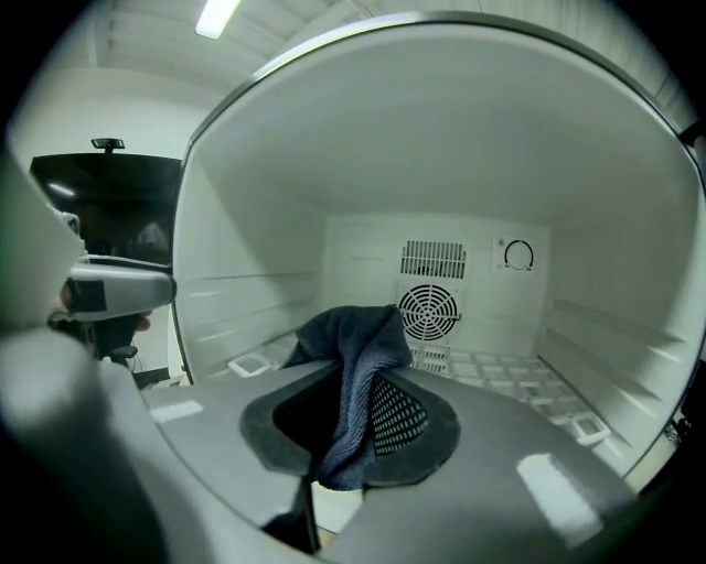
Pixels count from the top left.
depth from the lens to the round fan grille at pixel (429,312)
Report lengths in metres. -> 0.214 m
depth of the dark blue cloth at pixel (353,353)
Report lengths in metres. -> 0.100 m
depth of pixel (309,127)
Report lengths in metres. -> 0.076 m
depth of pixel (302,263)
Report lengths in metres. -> 0.232 m
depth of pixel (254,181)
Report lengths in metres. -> 0.132 m
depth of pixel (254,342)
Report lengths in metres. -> 0.164 m
